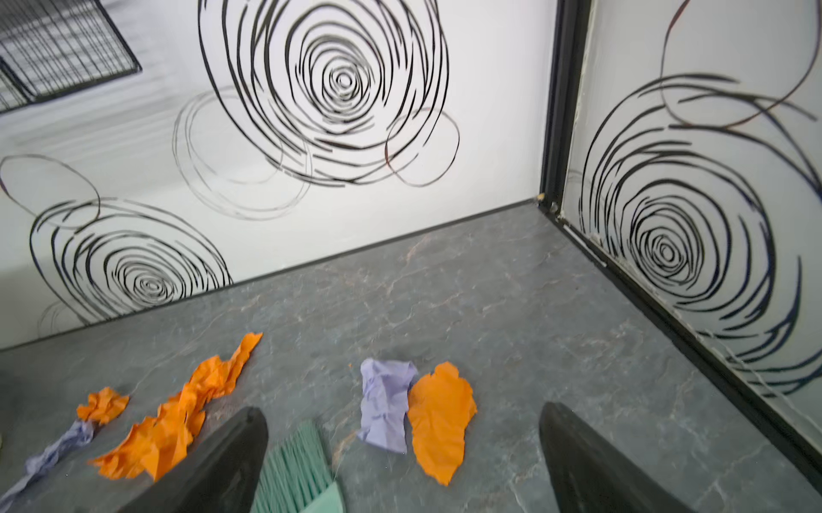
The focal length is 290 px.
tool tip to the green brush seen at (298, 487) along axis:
8 centimetres
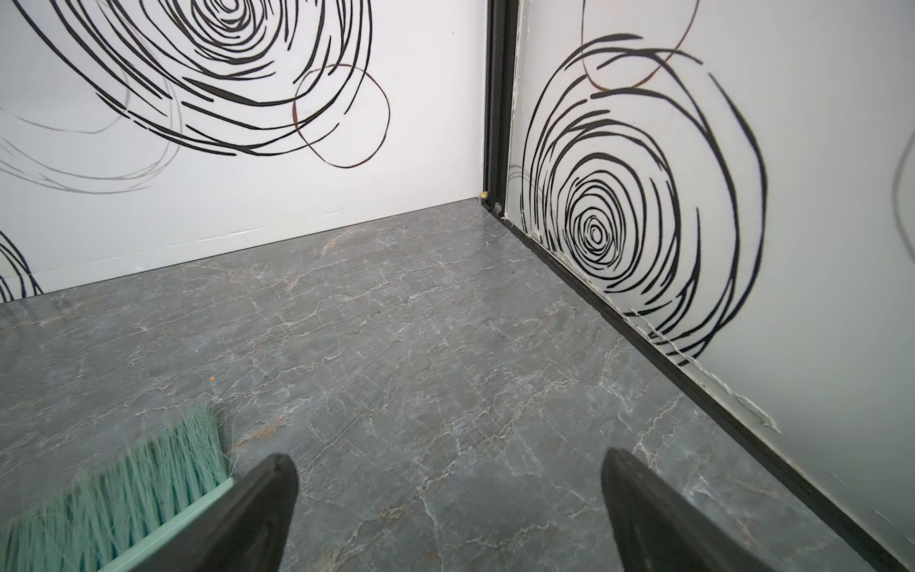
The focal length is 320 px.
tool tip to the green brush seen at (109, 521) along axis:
5 centimetres
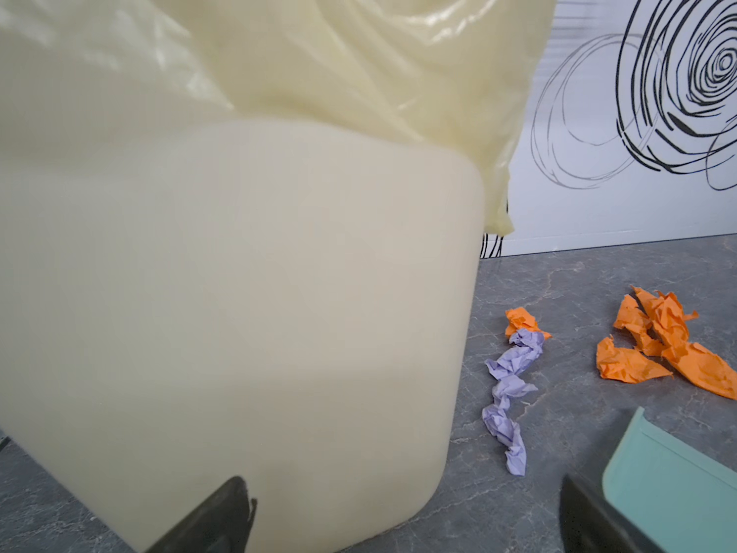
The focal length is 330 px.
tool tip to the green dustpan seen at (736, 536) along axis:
5 centimetres
